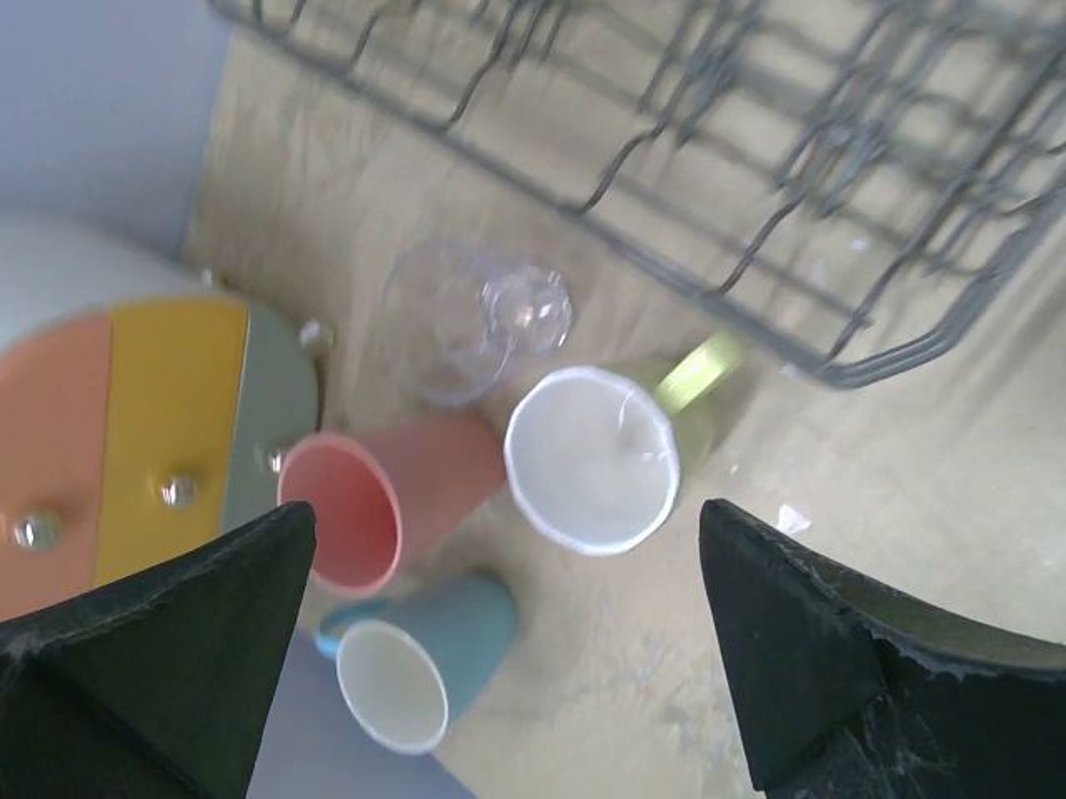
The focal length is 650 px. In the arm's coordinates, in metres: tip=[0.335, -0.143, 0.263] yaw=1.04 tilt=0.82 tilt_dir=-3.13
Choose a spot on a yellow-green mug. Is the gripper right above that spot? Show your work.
Yellow-green mug: at (605, 440)
Spot straight below the gripper: (692, 414)
Gap right in the picture ≈ -0.064 m
Gap up in the picture ≈ -0.028 m
Picture right, in the arm's axes = (cos(yaw), sin(yaw)) = (cos(1.04), sin(1.04)) = (0.506, 0.862)
Picture up, in the arm's axes = (-sin(yaw), cos(yaw)) = (-0.862, 0.506)
Move = gap right · picture right + gap up · picture up = -0.064 · (0.506, 0.862) + (-0.028) · (-0.862, 0.506) = (-0.008, -0.069) m
Goal = tip + move = (0.335, -0.143) + (-0.008, -0.069) = (0.327, -0.212) m
Distance to move = √((-0.008)² + (-0.069)²) = 0.069 m
Lined up (within 0.02 m)? 0.069 ≥ 0.02, so no
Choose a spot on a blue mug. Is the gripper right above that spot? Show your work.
Blue mug: at (438, 673)
Spot straight below the gripper: (692, 414)
Gap right in the picture ≈ -0.134 m
Gap up in the picture ≈ -0.157 m
Picture right, in the arm's axes = (cos(yaw), sin(yaw)) = (cos(1.04), sin(1.04)) = (0.506, 0.862)
Picture up, in the arm's axes = (-sin(yaw), cos(yaw)) = (-0.862, 0.506)
Move = gap right · picture right + gap up · picture up = -0.134 · (0.506, 0.862) + (-0.157) · (-0.862, 0.506) = (0.068, -0.195) m
Goal = tip + move = (0.335, -0.143) + (0.068, -0.195) = (0.403, -0.338) m
Distance to move = √(0.068² + (-0.195)²) = 0.207 m
Lined up (within 0.02 m)? 0.207 ≥ 0.02, so no
